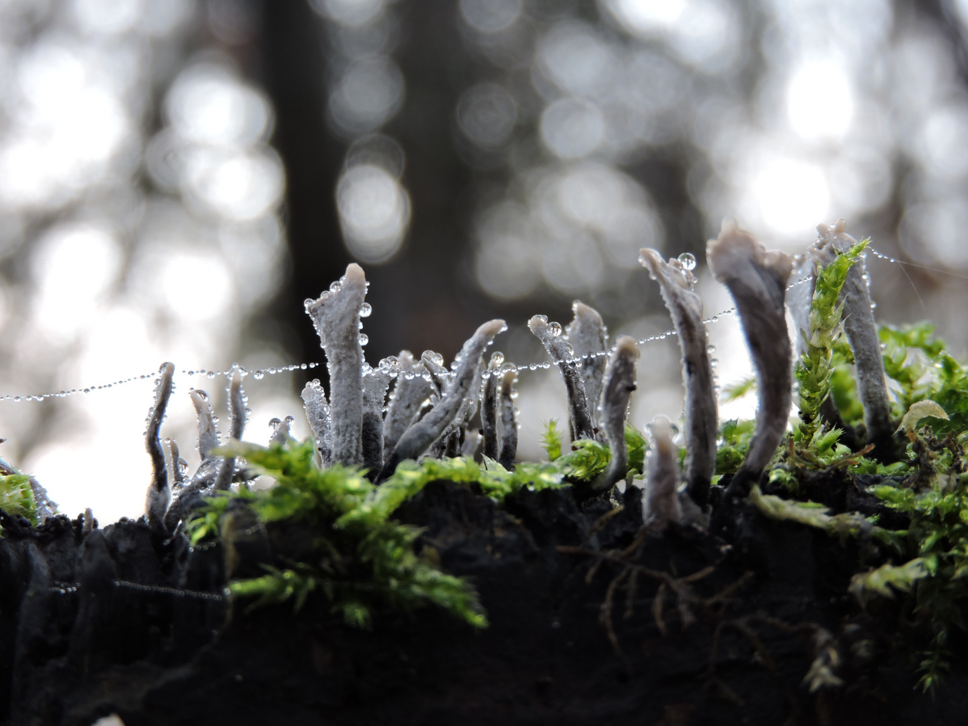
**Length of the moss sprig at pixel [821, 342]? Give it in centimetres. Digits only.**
2

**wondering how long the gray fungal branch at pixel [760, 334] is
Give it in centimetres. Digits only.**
2

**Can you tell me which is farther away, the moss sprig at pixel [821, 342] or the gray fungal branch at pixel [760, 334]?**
moss sprig

